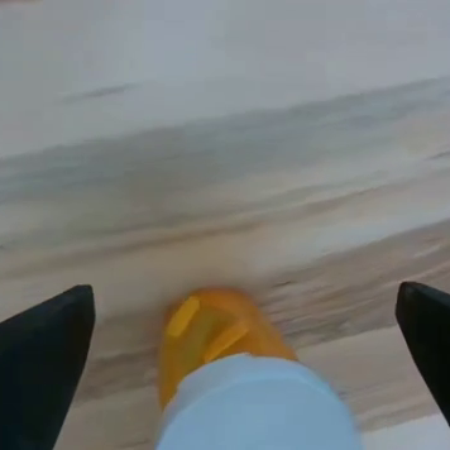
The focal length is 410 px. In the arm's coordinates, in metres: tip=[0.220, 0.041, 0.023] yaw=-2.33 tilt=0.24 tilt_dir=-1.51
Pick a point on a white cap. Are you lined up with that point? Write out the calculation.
White cap: pixel (253, 405)
Going straight down, the gripper lands at: (246, 303)
Error right in the image ≈ -0.008 m
Error up in the image ≈ -0.006 m
Image right, in the arm's axes = (cos(yaw), sin(yaw)) = (cos(-2.33), sin(-2.33)) = (-0.688, -0.725)
Image up, in the arm's axes = (-sin(yaw), cos(yaw)) = (0.725, -0.688)
Move = error right × image right + error up × image up = -0.008 × (-0.688, -0.725) + (-0.006) × (0.725, -0.688) = (0.001, 0.010) m
Goal = tip + move = (0.220, 0.041) + (0.001, 0.010) = (0.221, 0.051) m
Distance to move = √(0.001² + 0.010²) = 0.010 m
Lined up (within 0.02 m)? 0.010 < 0.02, so yes
